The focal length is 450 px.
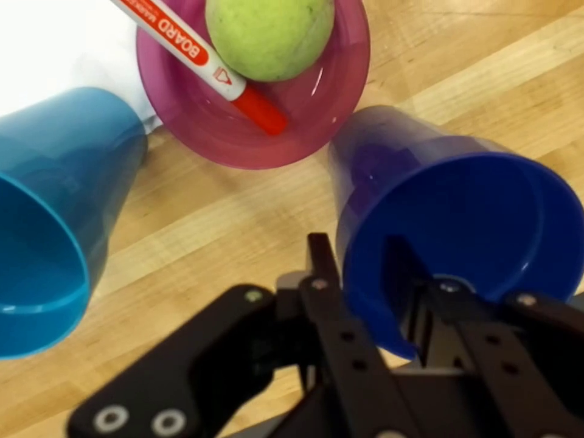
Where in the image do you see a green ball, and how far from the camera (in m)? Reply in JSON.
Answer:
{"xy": [269, 36], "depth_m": 0.203}

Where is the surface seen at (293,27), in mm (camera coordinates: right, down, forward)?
(1, -87, 202)

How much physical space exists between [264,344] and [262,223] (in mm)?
201

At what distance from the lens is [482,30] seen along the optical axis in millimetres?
267

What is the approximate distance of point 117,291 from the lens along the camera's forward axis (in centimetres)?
33.7

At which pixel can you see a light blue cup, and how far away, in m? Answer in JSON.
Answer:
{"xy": [68, 146], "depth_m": 0.188}

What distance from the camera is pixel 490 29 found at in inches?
10.52

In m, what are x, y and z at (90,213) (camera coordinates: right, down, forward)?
(-0.079, -0.002, 0.173)

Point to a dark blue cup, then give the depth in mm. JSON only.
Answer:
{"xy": [469, 225], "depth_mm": 203}

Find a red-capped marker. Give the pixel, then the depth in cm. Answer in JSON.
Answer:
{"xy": [183, 42], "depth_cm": 21.7}

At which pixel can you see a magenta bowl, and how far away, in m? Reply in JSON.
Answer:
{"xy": [250, 149], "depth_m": 0.259}

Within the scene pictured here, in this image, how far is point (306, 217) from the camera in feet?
1.027

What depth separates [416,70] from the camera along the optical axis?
0.276 meters

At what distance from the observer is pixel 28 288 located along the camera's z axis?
0.207m

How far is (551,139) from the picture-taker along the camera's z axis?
294 mm

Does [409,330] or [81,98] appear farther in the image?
[81,98]

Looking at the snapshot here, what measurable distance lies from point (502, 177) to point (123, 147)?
188 mm

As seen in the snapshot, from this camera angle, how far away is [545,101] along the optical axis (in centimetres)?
28.5

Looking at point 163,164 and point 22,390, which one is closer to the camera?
point 163,164

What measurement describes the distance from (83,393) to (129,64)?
27.8 cm

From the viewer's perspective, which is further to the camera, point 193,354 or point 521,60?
point 521,60

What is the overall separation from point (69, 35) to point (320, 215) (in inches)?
7.57
